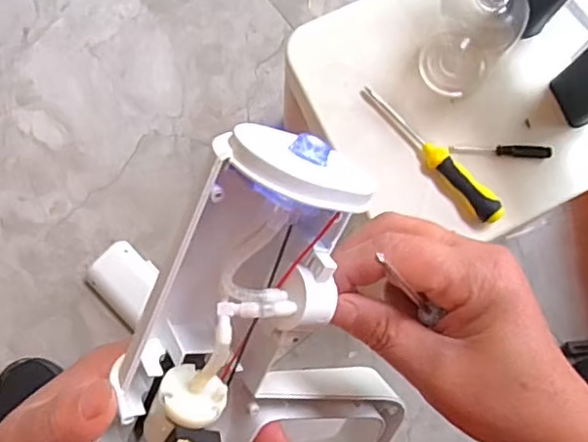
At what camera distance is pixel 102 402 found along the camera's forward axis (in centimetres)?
21.7

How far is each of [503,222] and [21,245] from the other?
0.57 m

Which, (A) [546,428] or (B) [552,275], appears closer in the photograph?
(A) [546,428]

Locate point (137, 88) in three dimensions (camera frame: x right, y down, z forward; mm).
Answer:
(-204, -172, 782)

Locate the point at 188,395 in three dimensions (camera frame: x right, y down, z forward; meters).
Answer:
(-0.041, 0.068, 0.235)

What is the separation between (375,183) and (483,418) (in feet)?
1.03

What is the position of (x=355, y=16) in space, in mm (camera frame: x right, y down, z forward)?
(56, -189, 555)

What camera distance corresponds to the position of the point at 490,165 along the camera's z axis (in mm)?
527

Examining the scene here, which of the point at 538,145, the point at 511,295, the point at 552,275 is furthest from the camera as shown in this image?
the point at 552,275

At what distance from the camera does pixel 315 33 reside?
21.53 inches

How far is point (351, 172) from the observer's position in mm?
531

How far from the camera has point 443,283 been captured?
0.23 meters

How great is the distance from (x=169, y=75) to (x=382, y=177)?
0.38 meters

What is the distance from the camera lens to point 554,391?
232 millimetres

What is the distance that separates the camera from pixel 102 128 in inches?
30.44

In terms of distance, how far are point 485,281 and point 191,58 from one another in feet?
2.10

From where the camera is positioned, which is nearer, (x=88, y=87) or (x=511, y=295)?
(x=511, y=295)

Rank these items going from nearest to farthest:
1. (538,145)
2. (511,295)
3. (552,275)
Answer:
1. (511,295)
2. (538,145)
3. (552,275)

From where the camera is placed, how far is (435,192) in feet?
1.70

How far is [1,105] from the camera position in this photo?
78.3cm

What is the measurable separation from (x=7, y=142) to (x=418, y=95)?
0.54 meters

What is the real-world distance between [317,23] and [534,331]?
1.293 feet

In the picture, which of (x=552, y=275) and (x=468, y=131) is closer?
(x=468, y=131)
